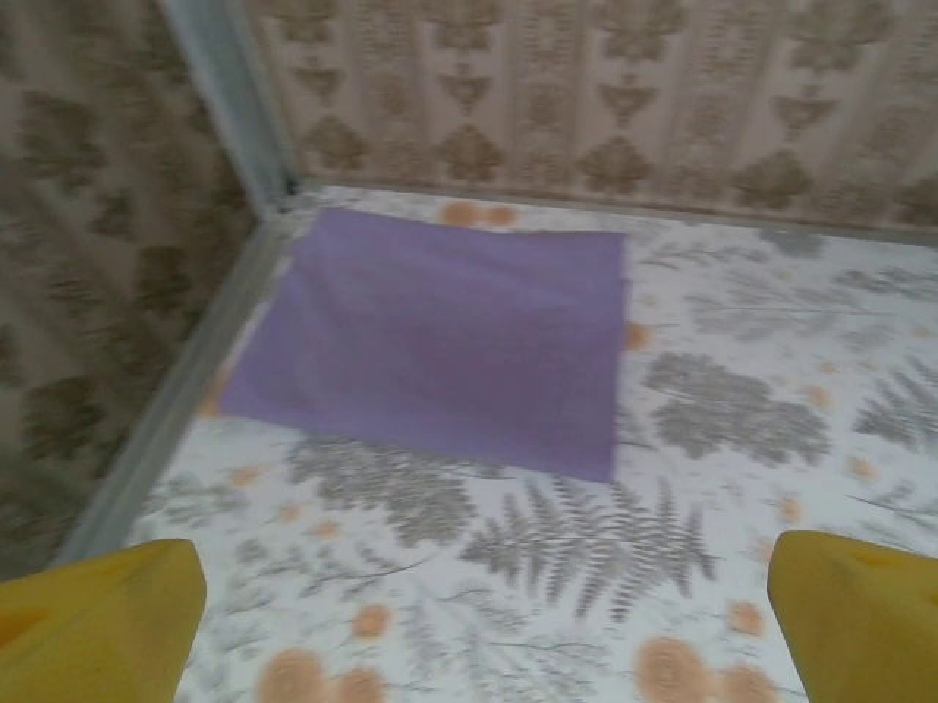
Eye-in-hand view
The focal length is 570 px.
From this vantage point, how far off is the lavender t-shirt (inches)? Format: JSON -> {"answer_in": 17.5}
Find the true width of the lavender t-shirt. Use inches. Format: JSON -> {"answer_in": 11.2}
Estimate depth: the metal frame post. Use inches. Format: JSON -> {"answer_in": 20.7}
